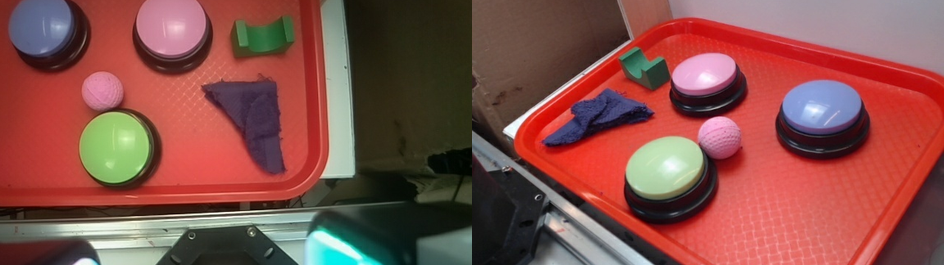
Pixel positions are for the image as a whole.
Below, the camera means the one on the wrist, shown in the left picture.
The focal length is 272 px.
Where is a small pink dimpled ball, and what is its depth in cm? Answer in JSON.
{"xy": [104, 91], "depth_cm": 25.6}
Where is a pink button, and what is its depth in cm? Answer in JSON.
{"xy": [170, 24], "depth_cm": 26.0}
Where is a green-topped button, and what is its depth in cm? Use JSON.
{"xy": [117, 146], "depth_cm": 25.8}
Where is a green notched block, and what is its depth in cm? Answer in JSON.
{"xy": [263, 36], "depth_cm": 28.1}
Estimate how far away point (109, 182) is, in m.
0.264
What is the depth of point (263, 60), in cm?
29.6
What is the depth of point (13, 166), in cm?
28.9
